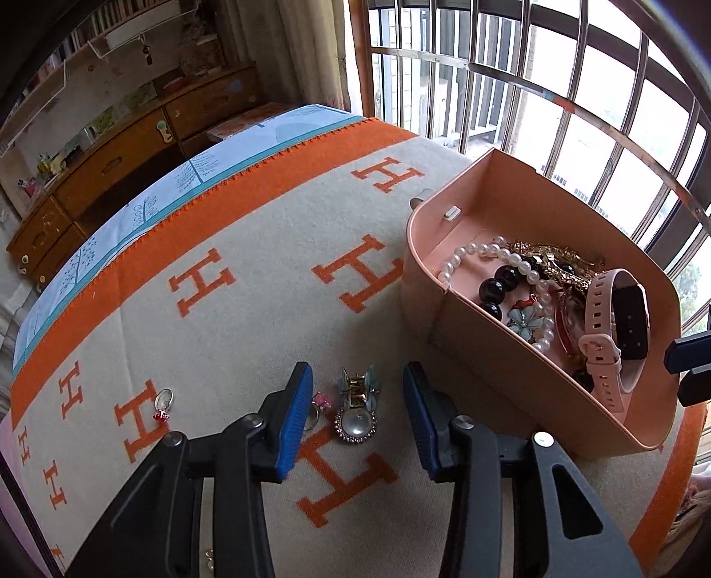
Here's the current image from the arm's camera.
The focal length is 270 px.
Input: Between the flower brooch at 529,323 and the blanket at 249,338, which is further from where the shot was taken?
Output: blanket
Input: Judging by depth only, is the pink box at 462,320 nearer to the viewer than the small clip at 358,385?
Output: yes
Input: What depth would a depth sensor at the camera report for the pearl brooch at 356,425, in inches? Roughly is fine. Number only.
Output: 5
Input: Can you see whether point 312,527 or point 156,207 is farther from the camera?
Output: point 156,207
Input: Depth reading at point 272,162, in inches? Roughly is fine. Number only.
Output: 10
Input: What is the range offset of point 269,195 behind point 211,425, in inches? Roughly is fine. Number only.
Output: 4
